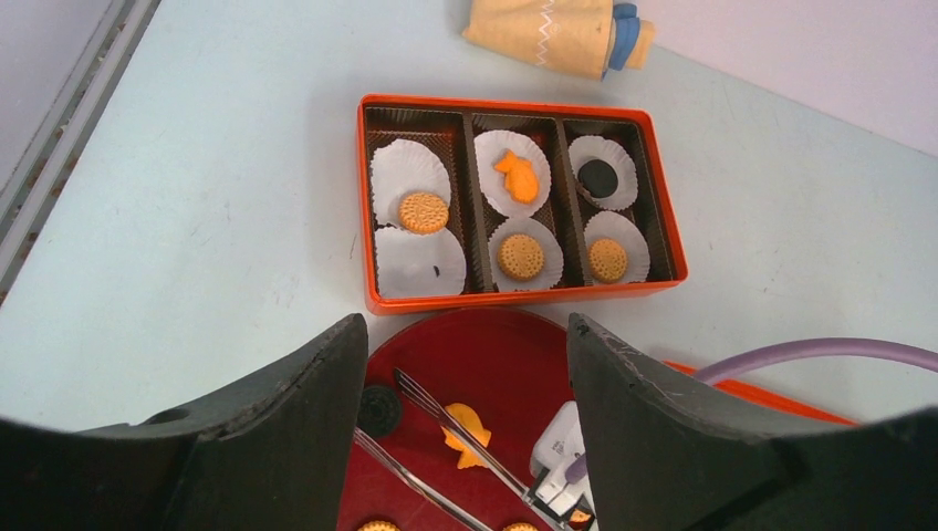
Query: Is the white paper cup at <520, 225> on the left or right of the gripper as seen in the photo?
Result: right
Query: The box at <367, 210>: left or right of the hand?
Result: left
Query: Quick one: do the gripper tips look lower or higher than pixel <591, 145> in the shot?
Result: lower
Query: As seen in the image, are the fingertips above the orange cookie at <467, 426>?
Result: yes
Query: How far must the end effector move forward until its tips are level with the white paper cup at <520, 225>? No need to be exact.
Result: about 27 cm
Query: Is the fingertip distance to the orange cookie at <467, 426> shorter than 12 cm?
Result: no
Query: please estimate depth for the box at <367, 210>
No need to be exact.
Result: about 41 cm
